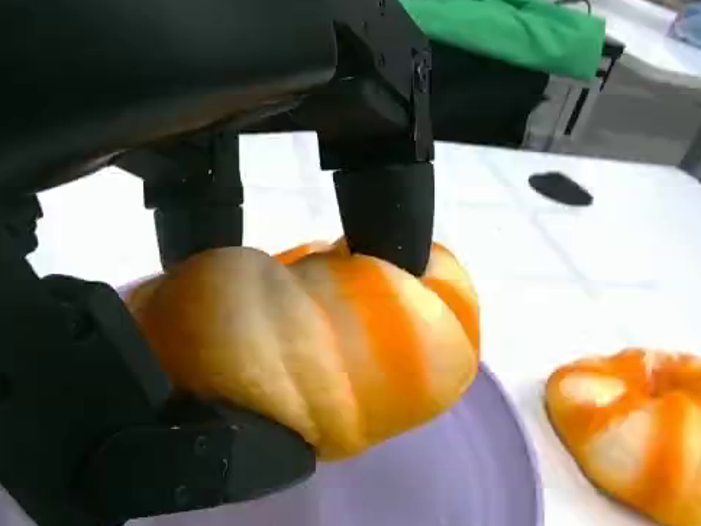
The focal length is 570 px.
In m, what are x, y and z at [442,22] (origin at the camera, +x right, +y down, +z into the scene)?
(0.104, -0.275, 0.636)

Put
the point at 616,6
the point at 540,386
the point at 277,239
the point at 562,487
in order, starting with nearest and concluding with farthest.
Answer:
the point at 562,487 < the point at 540,386 < the point at 277,239 < the point at 616,6

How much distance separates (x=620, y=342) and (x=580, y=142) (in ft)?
1.683

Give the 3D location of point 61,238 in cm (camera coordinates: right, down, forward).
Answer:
(-16.2, -1.4, 31.7)

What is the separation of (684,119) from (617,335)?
0.646 meters

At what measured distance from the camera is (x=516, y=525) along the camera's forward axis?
205 millimetres

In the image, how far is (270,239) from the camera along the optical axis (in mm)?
355

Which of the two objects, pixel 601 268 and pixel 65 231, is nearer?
pixel 65 231

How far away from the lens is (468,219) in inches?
16.80

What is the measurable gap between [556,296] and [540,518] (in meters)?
0.192

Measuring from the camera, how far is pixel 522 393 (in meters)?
0.289

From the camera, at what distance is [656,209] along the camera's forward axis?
514mm

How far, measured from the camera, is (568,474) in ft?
0.830

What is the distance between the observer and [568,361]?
31.6cm

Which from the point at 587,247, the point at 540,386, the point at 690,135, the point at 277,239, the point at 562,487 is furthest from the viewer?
the point at 690,135

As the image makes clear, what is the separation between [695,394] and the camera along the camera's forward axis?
249 millimetres

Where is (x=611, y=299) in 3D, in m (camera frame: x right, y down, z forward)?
(0.172, 0.024, 0.377)

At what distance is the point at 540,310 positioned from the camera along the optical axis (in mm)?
350

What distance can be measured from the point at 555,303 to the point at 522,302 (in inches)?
0.91

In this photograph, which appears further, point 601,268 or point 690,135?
point 690,135

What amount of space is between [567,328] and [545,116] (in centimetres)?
47.3

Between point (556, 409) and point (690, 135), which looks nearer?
point (556, 409)

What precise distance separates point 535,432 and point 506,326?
7.4 centimetres
